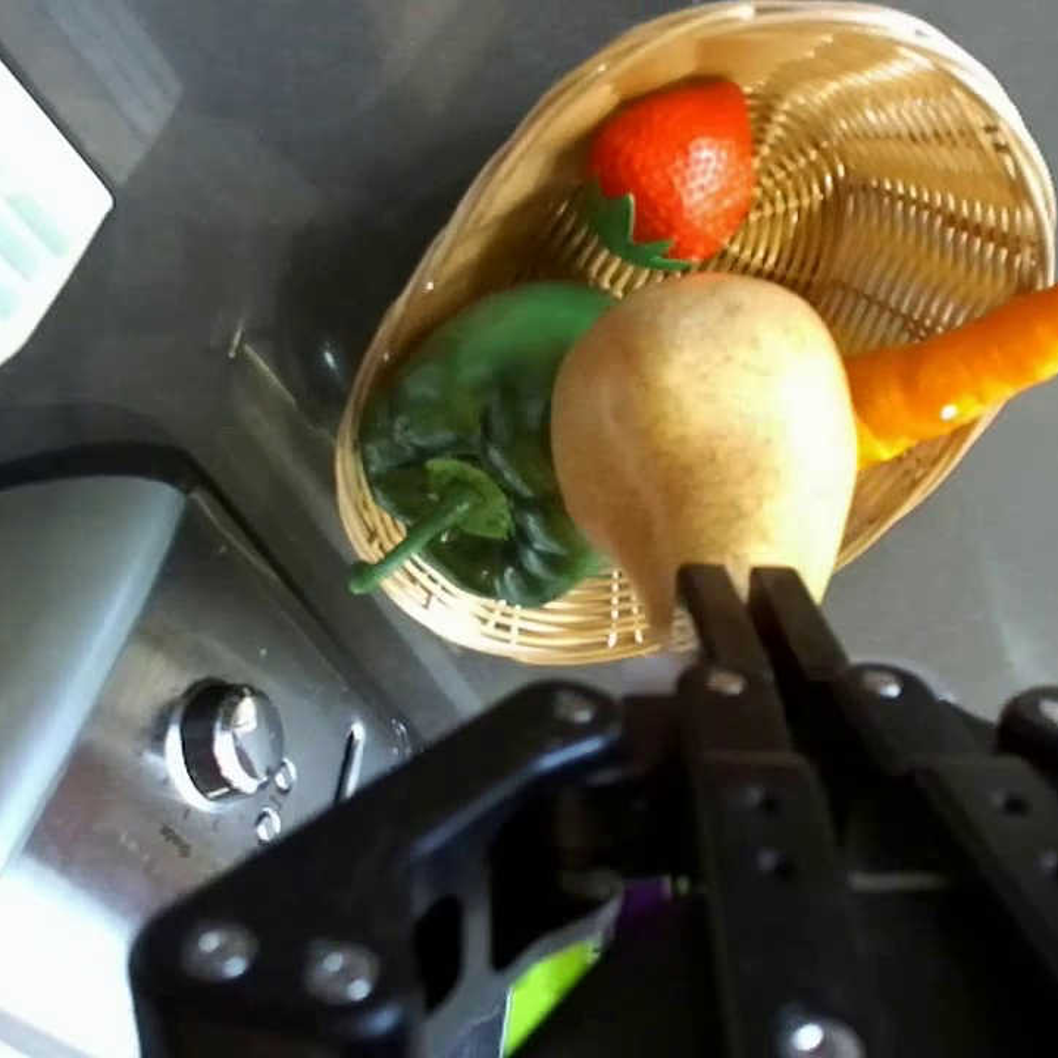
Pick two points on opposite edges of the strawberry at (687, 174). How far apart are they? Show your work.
Actual size: about 4.3 cm
Edges: (587, 174), (756, 174)
Size in pixels = 756 - 587 = 169 px
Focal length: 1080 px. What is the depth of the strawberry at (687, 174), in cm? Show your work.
Depth = focal length * actual size / size in pixels = 1080 * 4.3 / 169 = 27.5 cm
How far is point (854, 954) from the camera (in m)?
0.077
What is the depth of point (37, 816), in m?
0.276
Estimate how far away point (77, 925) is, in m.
0.278
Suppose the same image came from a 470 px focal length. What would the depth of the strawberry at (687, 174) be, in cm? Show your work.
Depth = focal length * actual size / size in pixels = 470 * 4.3 / 169 = 12.0 cm
